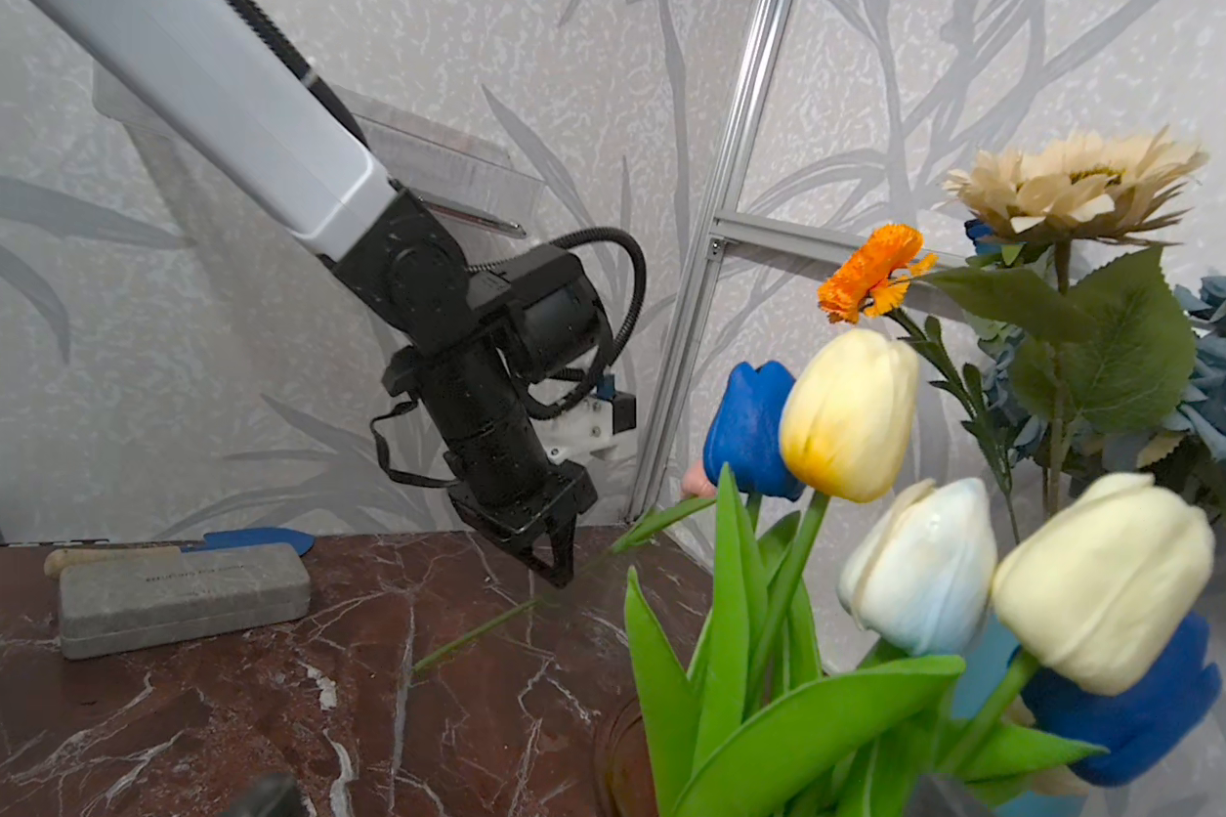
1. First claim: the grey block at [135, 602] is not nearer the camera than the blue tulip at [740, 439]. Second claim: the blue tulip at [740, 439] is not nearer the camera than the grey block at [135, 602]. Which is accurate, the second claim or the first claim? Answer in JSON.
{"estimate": "the first claim"}
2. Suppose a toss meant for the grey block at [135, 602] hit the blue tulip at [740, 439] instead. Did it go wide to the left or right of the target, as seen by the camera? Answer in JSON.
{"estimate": "right"}
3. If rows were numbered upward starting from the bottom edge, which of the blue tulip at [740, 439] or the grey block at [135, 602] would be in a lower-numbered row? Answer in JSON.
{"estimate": "the grey block"}
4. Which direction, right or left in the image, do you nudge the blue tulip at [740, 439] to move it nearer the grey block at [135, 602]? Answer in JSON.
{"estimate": "left"}
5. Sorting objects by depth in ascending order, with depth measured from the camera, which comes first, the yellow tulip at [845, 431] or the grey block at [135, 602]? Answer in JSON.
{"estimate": "the yellow tulip"}
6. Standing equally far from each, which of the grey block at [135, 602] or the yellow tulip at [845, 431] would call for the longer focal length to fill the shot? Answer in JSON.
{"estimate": "the yellow tulip"}
